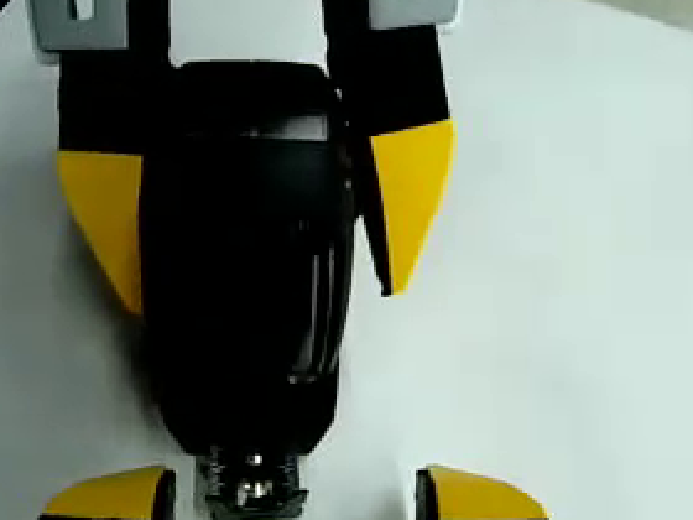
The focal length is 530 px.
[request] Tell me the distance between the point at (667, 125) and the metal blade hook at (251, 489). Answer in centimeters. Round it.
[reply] approximately 34 centimeters
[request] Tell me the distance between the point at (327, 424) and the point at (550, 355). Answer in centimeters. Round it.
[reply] approximately 9 centimeters
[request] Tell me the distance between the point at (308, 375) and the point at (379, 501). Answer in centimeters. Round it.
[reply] approximately 5 centimeters
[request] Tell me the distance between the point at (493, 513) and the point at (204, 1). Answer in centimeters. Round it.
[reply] approximately 36 centimeters
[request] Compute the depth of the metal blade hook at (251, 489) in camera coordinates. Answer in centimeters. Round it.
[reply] approximately 13 centimeters
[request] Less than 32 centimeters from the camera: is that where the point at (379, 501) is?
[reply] yes
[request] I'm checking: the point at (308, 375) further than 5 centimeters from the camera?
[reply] yes
